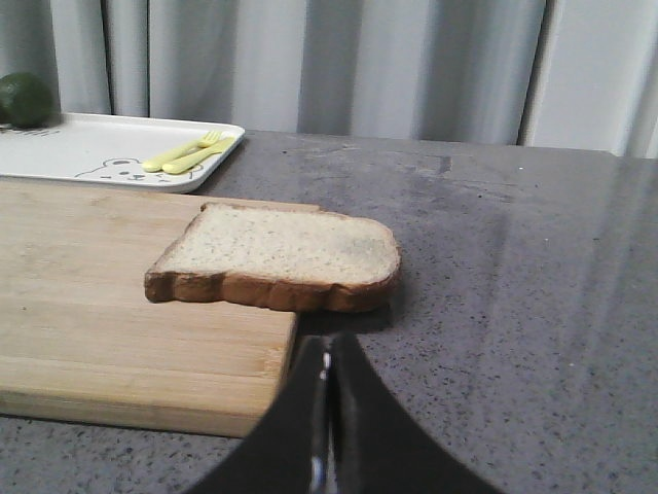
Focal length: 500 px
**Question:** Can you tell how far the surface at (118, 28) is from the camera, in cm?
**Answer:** 71 centimeters

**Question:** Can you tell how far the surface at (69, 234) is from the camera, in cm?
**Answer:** 35 centimeters

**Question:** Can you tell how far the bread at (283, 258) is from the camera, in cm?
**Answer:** 29 centimeters

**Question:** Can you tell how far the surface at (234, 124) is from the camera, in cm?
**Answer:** 81 centimeters

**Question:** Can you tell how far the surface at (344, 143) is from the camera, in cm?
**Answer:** 71 centimeters

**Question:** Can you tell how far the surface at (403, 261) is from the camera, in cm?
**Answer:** 37 centimeters

